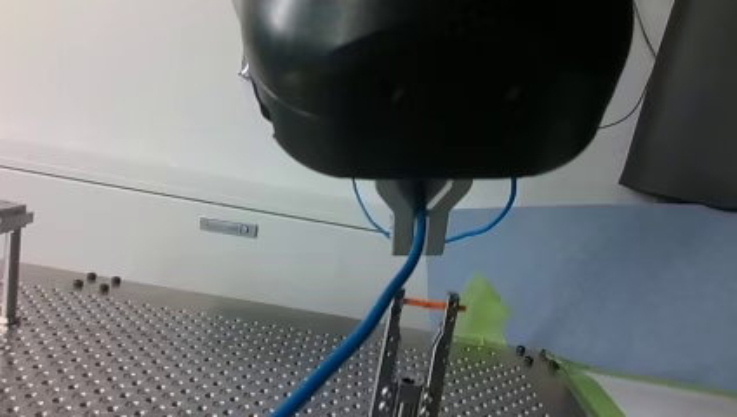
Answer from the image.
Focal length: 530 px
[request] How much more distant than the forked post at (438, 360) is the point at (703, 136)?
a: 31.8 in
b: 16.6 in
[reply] a
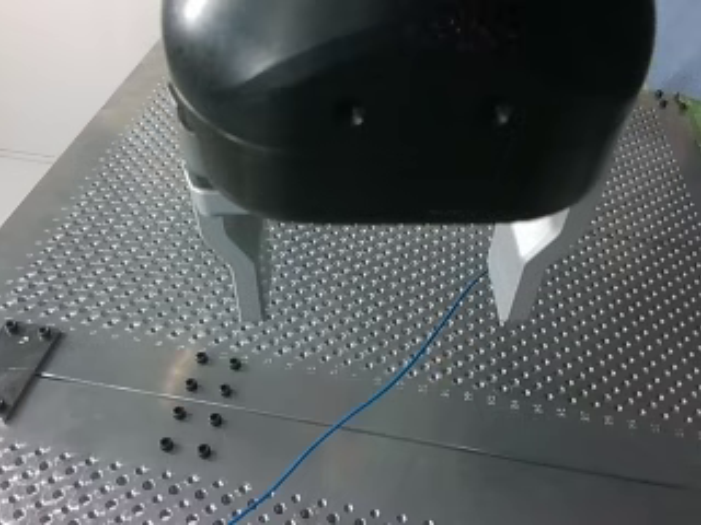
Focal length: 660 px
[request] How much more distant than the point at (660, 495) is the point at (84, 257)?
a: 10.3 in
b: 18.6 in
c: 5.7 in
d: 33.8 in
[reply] c
